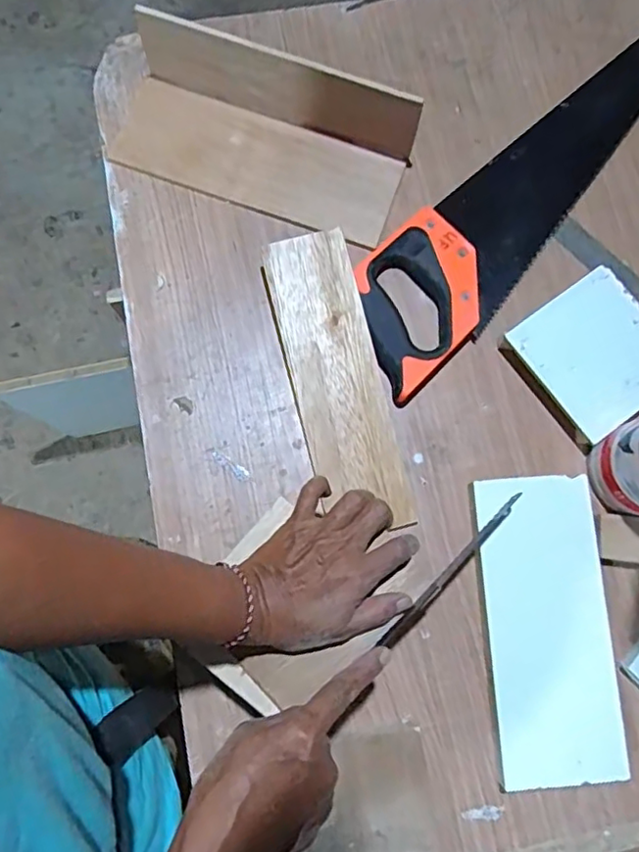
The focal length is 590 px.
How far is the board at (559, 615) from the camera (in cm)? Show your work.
Edge pixels: (533, 476), (567, 787)
Actual size ≈ 24.6 cm
Size in pixels = √((567 - 533)² + (787 - 476)²) = 313 px
Distance from the camera = focal length · actual size / size in pixels = 590 · 24.6 / 313 = 46.4 cm
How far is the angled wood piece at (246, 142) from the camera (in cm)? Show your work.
Edge pixels: (137, 91), (401, 179)
Actual size ≈ 24.5 cm
Size in pixels = √((401 - 137)² + (179 - 91)²) = 278 px
Distance from the camera = focal length · actual size / size in pixels = 590 · 24.5 / 278 = 52.0 cm
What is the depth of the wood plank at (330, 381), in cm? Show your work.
Edge pixels: (316, 231), (393, 530)
Actual size ≈ 26.0 cm
Size in pixels = √((393 - 316)² + (530 - 231)²) = 309 px
Distance from the camera = focal length · actual size / size in pixels = 590 · 26.0 / 309 = 49.6 cm
